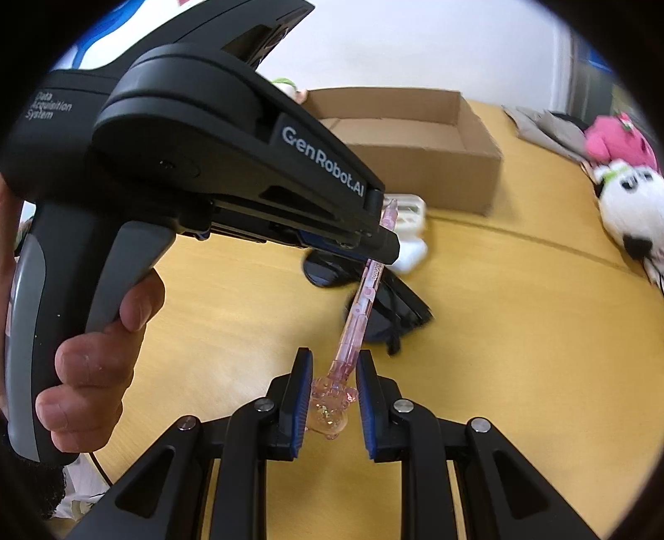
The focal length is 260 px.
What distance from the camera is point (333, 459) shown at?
0.131 meters

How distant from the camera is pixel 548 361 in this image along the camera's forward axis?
143 millimetres

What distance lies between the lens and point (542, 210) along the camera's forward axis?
0.257 metres

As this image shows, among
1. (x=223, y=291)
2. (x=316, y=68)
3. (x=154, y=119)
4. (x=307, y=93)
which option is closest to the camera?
(x=154, y=119)

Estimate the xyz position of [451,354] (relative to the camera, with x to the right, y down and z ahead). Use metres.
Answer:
(0.089, 0.062, 0.168)

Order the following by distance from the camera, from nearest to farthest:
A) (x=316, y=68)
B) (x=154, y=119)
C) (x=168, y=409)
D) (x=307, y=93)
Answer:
(x=154, y=119) → (x=168, y=409) → (x=307, y=93) → (x=316, y=68)

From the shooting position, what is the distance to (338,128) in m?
0.477

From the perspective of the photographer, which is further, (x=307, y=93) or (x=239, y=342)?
(x=307, y=93)

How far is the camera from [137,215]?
5.4cm

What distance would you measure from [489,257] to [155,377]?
0.345m

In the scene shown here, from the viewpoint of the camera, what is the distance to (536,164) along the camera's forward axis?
0.346 m

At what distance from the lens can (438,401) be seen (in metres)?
0.148

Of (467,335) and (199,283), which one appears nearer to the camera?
(467,335)

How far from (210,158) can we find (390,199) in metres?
0.247

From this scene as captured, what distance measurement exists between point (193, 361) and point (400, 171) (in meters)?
0.270

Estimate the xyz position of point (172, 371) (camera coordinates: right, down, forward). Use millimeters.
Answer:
(-147, 90, 187)

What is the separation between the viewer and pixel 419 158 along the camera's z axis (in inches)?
8.87

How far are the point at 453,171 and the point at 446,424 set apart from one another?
0.777ft

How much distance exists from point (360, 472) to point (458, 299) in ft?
0.507

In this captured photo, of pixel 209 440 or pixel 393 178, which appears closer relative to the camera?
pixel 209 440

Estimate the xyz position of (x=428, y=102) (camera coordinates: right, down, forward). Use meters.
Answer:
(0.202, -0.362, 0.434)

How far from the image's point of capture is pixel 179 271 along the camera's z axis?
27.2cm

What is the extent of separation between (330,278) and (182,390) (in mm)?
166
